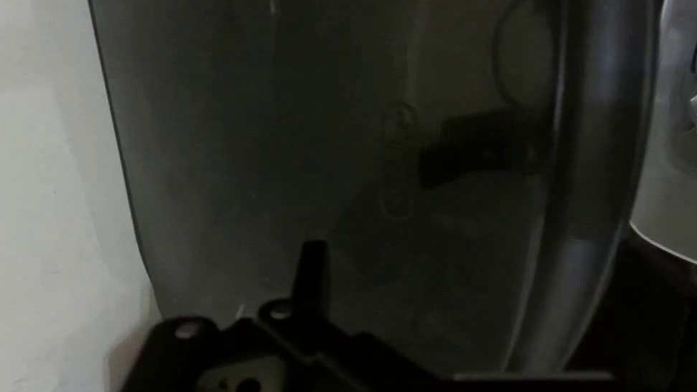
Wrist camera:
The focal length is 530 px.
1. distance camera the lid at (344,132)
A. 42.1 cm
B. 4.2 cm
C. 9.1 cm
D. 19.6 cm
D
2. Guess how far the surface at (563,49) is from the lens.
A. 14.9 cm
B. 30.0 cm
A
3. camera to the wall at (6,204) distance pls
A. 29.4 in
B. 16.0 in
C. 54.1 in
B
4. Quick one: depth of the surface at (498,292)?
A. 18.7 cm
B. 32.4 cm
A
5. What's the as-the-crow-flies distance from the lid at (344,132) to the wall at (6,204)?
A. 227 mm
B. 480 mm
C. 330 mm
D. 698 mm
C
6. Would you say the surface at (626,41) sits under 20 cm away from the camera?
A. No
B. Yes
B
